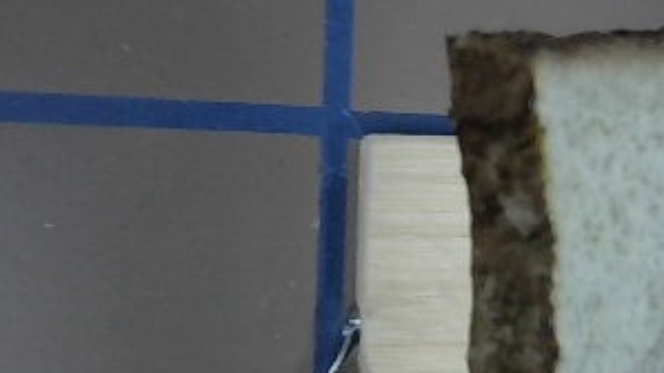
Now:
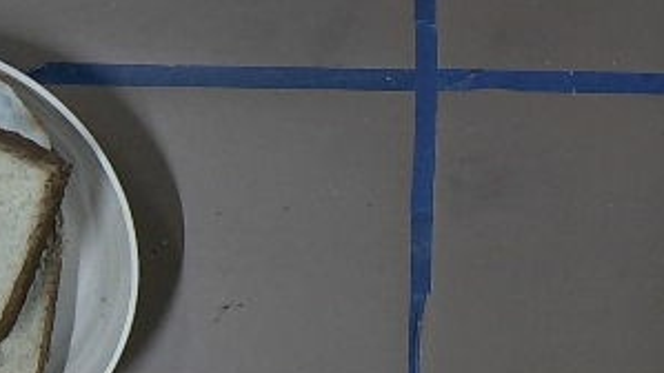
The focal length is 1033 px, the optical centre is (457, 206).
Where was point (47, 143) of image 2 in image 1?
out of view
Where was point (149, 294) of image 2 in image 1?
out of view
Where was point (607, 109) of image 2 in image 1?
out of view
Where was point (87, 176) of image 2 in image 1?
out of view
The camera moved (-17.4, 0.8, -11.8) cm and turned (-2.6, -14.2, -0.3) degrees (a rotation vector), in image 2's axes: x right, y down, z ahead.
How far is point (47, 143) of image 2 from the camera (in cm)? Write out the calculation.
In image 1: out of view, so can't triangulate
Estimated depth ≈ 46.4 cm
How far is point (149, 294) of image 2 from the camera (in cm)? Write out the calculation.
In image 1: out of view, so can't triangulate
Estimated depth ≈ 49.2 cm
